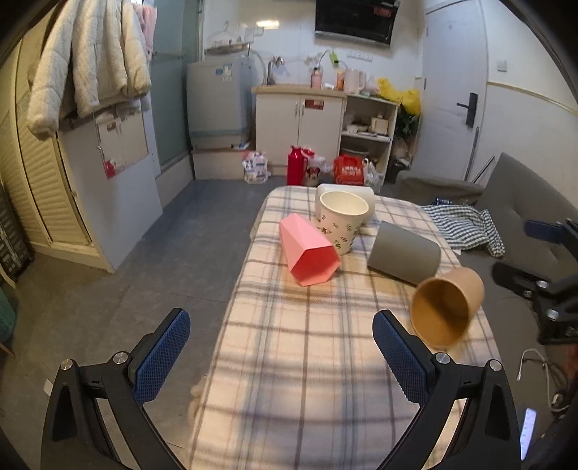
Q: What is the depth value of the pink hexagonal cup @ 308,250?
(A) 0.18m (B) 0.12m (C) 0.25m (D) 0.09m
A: C
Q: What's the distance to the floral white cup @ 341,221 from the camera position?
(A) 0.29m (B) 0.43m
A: A
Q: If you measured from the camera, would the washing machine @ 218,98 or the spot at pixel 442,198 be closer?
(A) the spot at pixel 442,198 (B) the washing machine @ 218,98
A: A
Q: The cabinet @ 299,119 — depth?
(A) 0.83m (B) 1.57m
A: B
